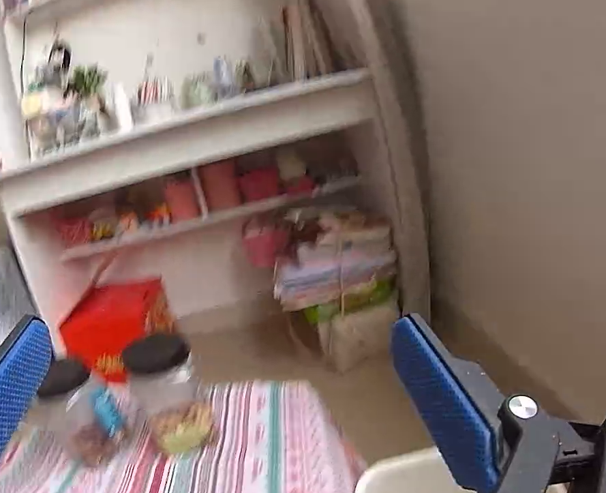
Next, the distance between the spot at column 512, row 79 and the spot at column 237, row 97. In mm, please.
857 mm
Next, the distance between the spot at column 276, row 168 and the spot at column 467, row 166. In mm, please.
599 mm
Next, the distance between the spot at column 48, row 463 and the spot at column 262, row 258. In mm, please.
889 mm
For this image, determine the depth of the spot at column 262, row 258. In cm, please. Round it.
131 cm
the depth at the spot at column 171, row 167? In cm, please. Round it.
95 cm
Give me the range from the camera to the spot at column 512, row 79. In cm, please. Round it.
64 cm
